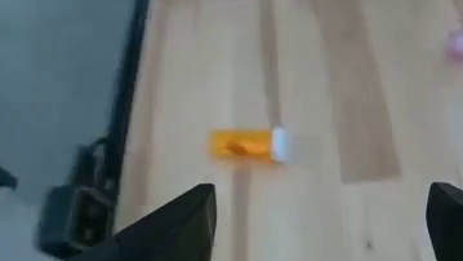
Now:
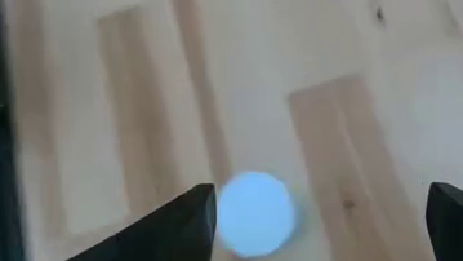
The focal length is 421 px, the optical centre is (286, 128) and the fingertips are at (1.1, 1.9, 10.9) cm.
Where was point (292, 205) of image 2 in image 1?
out of view
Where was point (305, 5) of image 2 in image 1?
[319, 227]
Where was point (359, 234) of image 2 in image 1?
out of view
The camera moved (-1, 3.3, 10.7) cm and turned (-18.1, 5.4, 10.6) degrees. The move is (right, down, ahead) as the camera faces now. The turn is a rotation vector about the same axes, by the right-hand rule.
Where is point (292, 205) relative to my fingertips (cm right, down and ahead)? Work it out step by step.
Match in image 1: out of view, so can't triangulate
Depth by eye ≈ 13.6 cm
Right of the camera = (x - centre x) × depth / focal length = (292 - 286) × 13.6 / 421 = 0.2 cm
Down from the camera = (y - centre y) × depth / focal length = (205 - 128) × 13.6 / 421 = 2.5 cm
Offset = (right, down, depth) - fingertips = (0.2, 2.5, 13.6) - (1.1, 1.9, 10.9) = (-0.9, 0.6, 2.7) cm
Would the fingertips close on that exact spot? no
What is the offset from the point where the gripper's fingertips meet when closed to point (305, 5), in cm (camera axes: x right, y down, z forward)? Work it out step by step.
Match in image 1: (319, 227)
Lens distortion: small
With the camera's turn undone = (319, 227) rotated by (18.1, -5.4, -10.6) degrees = (284, 89)
Parallax in y = 89 - 5 = 84 px
Pixels from centre = 89 - 128 = -39 px
Depth = (focal length × move down - pixels from centre × move ahead) / parallax = (421 × 3.3 - (-39) × 10.7) / 84 = (1389.3 - (-417.3)) / 84 = 1806.6 / 84 = 21.5 cm
Right of the camera = (x - centre x) × depth / focal length = (305 - 286) × 21.5 / 421 = 1.0 cm
Down from the camera = (y - centre y) × depth / focal length = (5 - 128) × 21.5 / 421 = -6.3 cm
Offset = (right, down, depth) - fingertips = (1.0, -6.3, 21.5) - (1.1, 1.9, 10.9) = (-0.1, -8.2, 10.6) cm
Would the fingertips close on that exact spot? no
